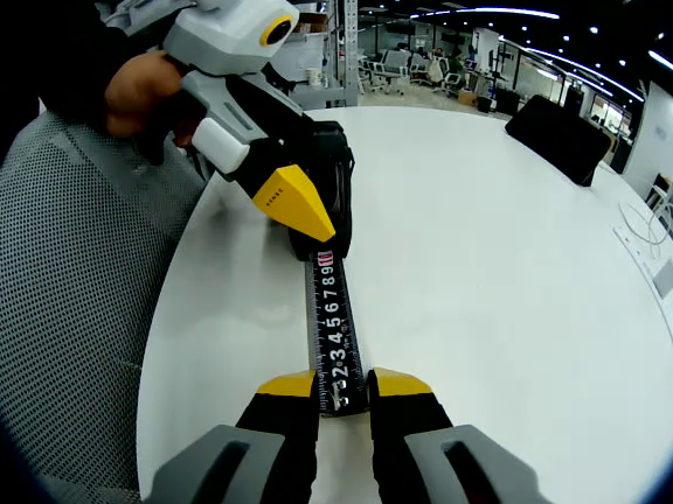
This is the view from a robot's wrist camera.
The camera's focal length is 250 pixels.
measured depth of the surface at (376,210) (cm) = 22
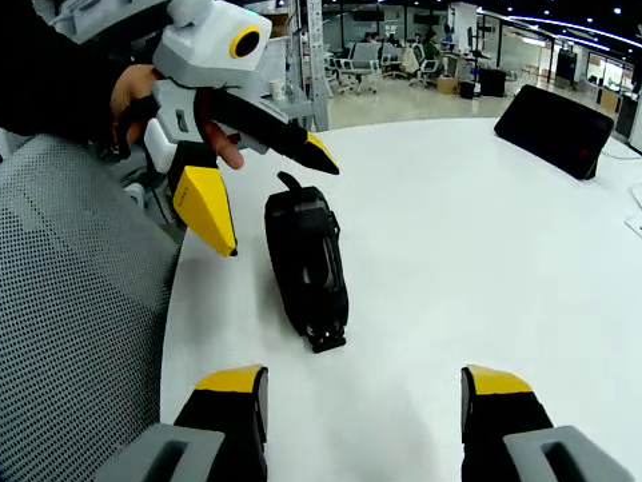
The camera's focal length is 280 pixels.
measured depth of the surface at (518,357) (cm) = 16
